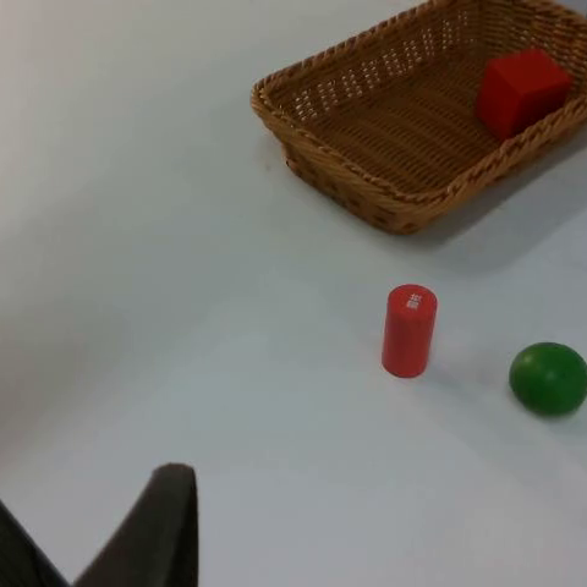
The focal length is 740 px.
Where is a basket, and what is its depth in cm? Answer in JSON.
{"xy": [374, 122], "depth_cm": 64.9}
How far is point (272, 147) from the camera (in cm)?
65.5
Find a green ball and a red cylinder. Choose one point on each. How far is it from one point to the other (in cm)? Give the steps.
Green ball: at (549, 373), depth ≈ 43.1 cm
Red cylinder: at (410, 318), depth ≈ 43.5 cm
Difference in the image plane ≈ 8.4 cm
Depth difference = 43.5 − 43.1 = 0.4 cm
Distance = √(difference in the image plane² + depth difference²) = √(8.4² + 0.4²) = 8.4 cm
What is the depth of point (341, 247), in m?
0.564
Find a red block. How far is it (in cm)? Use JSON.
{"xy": [525, 86], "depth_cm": 57.8}
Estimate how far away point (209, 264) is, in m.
0.561
